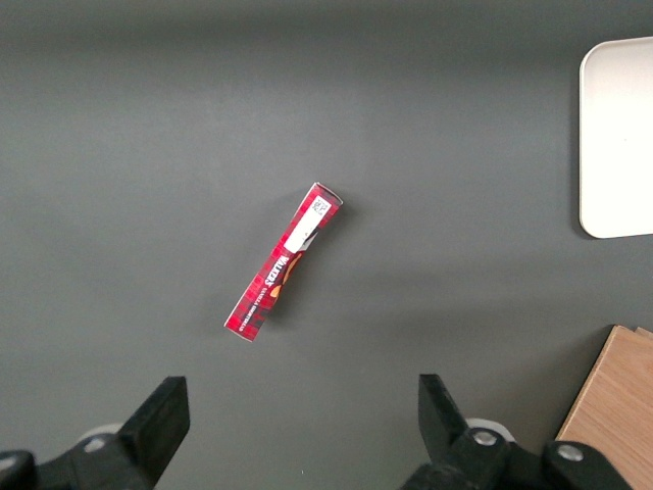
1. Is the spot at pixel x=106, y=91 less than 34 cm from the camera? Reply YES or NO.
NO
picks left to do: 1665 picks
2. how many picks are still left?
1665 picks
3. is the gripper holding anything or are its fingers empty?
its fingers are apart and empty.
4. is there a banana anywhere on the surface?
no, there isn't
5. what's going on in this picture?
a small red box lies on a plain grey surface, with a white tray-like item and a wooden object at the right edge and black gripper parts along the bottom.
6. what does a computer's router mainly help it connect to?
a network or the internet
